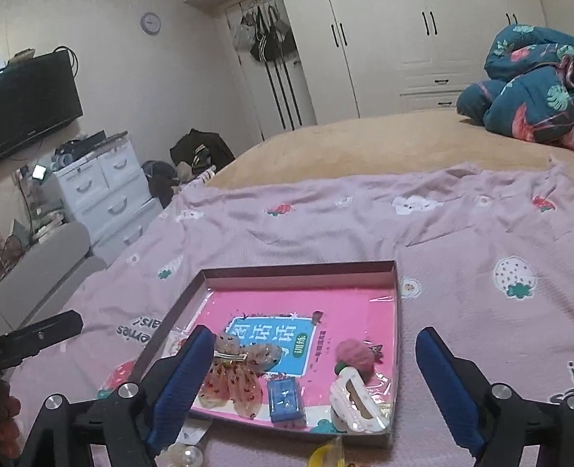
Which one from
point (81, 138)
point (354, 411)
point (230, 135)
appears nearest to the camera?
point (354, 411)

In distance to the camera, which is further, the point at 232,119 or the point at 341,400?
the point at 232,119

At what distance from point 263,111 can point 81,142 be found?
2.401 m

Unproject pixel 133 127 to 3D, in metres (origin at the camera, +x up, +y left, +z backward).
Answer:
(0.809, 1.166, -1.888)

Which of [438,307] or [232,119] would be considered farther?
[232,119]

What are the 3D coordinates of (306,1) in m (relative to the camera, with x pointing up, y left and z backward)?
(2.083, -0.107, -2.010)

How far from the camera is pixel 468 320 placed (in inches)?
10.42

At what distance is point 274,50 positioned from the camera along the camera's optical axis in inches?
111.73

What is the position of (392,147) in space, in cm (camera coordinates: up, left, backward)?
(30.4, -35.9, -93.7)

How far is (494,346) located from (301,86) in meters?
3.299

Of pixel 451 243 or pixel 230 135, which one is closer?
pixel 451 243

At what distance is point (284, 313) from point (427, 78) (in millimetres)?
2532

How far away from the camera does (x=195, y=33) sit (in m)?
2.470

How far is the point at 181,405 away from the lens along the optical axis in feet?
0.259

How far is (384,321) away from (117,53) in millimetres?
2457

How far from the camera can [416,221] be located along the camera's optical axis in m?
0.461

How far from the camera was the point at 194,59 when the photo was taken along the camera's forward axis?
8.168 ft

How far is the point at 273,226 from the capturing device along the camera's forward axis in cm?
57.8

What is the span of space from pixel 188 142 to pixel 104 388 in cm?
227.9

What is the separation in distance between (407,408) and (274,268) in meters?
0.263

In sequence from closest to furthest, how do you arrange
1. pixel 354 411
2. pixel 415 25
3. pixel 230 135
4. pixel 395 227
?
pixel 354 411
pixel 395 227
pixel 415 25
pixel 230 135

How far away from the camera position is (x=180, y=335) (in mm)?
390

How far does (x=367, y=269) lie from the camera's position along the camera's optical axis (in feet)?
1.217
